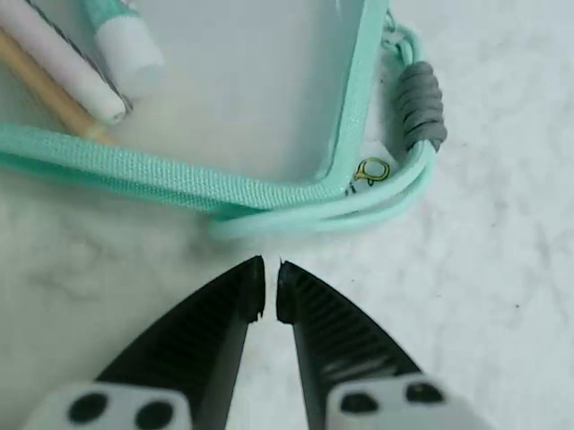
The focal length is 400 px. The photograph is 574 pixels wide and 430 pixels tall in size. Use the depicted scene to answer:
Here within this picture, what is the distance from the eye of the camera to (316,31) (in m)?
0.186

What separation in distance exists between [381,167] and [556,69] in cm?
11.6

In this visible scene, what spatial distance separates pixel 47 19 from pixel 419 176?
0.161m

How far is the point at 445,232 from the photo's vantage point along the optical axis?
0.175m

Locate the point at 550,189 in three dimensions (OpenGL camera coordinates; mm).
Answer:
(119, 12, -189)

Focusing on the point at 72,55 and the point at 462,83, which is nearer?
the point at 72,55

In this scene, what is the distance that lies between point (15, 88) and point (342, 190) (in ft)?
0.437

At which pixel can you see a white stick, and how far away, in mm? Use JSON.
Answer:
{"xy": [64, 68], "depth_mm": 148}

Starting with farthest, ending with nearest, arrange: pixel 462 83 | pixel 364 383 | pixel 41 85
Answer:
pixel 462 83
pixel 41 85
pixel 364 383

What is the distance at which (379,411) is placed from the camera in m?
0.076

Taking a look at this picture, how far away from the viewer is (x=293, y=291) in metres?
0.119

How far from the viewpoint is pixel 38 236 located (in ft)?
0.486

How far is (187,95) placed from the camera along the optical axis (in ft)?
0.554

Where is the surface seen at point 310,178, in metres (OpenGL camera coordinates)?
(0.007, 0.015, -0.167)

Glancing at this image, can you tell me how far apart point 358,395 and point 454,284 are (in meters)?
0.106

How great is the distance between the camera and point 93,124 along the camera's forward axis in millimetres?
153

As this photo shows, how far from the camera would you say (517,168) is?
0.189 m

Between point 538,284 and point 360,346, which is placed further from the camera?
point 538,284
